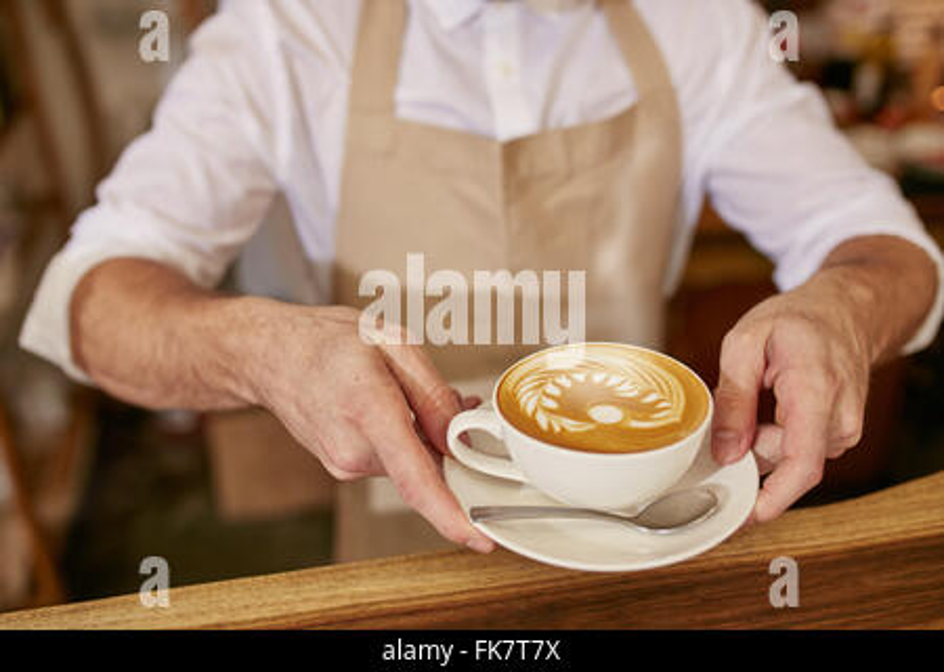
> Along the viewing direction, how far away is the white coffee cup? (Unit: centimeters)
Roughly 63 cm.
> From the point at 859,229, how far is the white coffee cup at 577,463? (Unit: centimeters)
Roughly 43 cm.
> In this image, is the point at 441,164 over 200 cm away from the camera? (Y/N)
N.
